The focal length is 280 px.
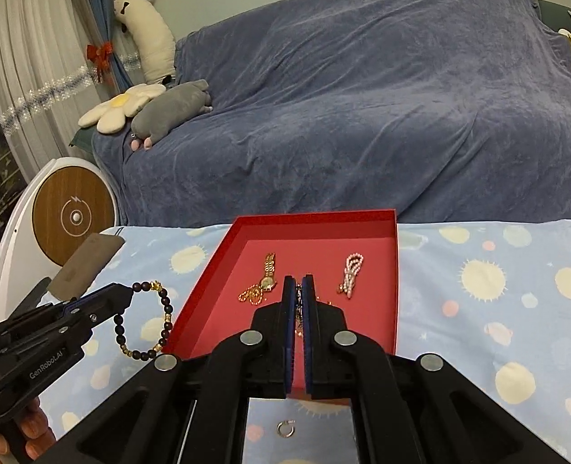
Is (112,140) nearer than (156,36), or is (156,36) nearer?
(112,140)

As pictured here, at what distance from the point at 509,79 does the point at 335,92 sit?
0.711 meters

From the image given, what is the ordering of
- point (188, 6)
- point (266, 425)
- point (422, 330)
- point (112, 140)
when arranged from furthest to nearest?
point (188, 6) > point (112, 140) > point (422, 330) > point (266, 425)

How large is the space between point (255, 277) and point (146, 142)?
3.284 ft

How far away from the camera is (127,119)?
1120 mm

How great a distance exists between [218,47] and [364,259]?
1455 millimetres

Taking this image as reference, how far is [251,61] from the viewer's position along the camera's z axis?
1.177m

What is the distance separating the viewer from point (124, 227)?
2.023 ft

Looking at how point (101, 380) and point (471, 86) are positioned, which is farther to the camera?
point (471, 86)

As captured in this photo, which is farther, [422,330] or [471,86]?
[471,86]

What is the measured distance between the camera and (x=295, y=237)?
0.424m

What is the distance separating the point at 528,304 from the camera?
0.226 m

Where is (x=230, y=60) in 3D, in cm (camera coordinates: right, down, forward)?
(-30.2, -90.1, 124.9)

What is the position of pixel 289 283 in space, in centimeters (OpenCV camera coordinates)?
(0.2, 2.3, 12.1)

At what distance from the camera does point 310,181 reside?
84.0 cm

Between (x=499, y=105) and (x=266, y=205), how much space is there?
0.855 meters

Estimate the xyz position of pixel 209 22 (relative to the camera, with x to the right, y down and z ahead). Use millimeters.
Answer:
(-485, -1258, 1293)

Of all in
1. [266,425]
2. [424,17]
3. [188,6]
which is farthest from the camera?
[188,6]

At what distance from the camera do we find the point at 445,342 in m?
0.240

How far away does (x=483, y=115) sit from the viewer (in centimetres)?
60.7

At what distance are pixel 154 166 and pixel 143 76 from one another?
3.530 feet

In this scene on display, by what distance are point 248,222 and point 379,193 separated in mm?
483

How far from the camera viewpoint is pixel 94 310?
0.480 feet
